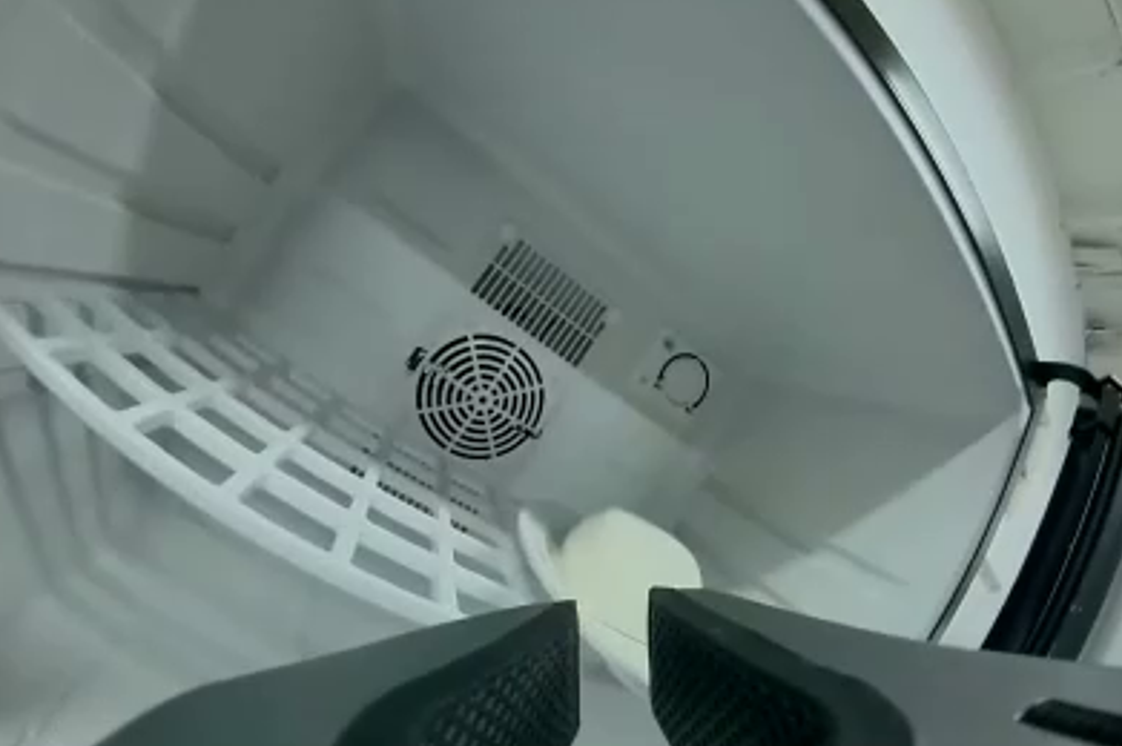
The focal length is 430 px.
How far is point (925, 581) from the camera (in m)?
0.164
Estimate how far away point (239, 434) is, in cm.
11.5
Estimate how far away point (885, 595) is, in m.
0.174
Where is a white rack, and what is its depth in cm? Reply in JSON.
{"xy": [222, 434], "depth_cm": 10.7}
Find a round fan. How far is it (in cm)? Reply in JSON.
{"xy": [472, 397], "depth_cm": 25.7}
